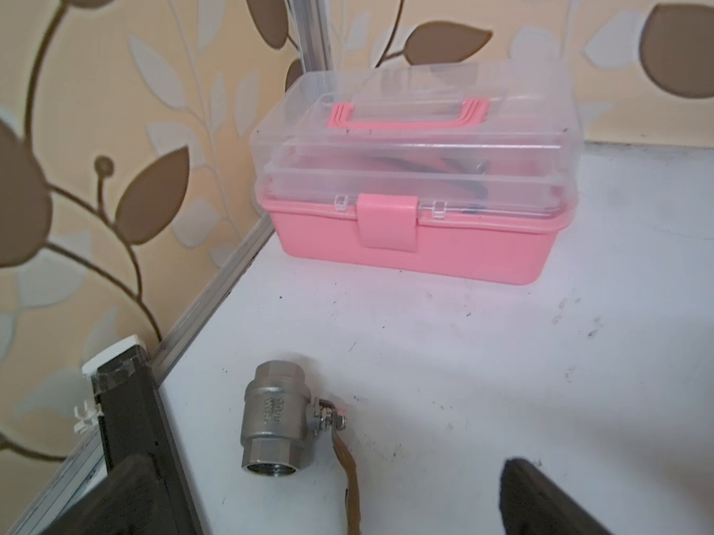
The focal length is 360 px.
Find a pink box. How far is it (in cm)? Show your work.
Position in the image: (423, 177)
Opposite edges: (254, 157), (574, 176)
Size in the image = √((574 − 254)² + (176 − 157)²) = 321 px
Physical size ≈ 24.5 cm
Distance = focal length × physical size ÷ size in the image = 360 × 24.5 ÷ 321 = 27.5 cm
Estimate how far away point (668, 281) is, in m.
0.286
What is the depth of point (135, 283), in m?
0.328
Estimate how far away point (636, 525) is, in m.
0.193
